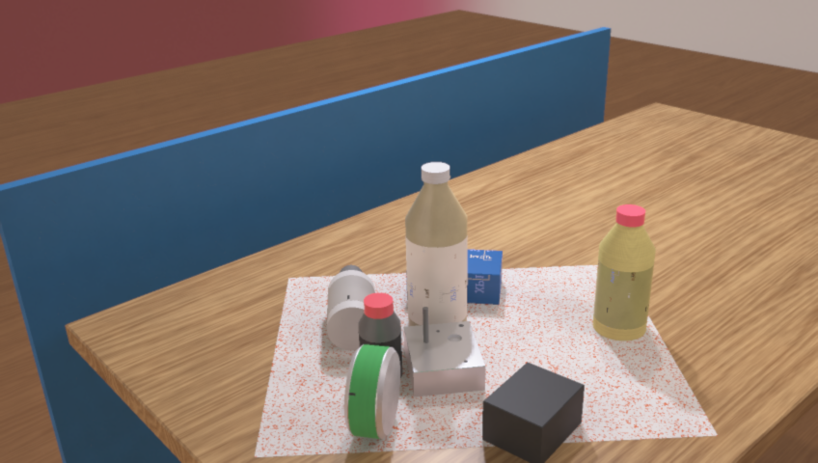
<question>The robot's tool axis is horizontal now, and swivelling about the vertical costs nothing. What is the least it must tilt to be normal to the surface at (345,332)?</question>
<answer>0°</answer>
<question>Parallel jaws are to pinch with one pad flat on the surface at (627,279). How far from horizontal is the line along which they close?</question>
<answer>0°</answer>
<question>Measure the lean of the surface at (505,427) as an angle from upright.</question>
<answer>0°</answer>
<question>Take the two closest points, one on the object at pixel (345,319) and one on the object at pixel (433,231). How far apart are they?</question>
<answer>4 cm</answer>
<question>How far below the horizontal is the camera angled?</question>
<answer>26°</answer>
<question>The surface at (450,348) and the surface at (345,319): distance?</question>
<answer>12 cm</answer>
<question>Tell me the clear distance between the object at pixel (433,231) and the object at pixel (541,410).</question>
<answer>13 cm</answer>
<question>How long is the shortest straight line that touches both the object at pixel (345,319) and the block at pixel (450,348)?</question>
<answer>3 cm</answer>
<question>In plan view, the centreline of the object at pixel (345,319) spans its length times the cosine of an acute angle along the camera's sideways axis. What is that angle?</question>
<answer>86°</answer>
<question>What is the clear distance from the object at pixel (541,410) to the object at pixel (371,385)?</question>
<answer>9 cm</answer>
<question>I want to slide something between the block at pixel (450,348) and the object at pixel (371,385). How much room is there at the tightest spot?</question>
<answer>2 cm</answer>
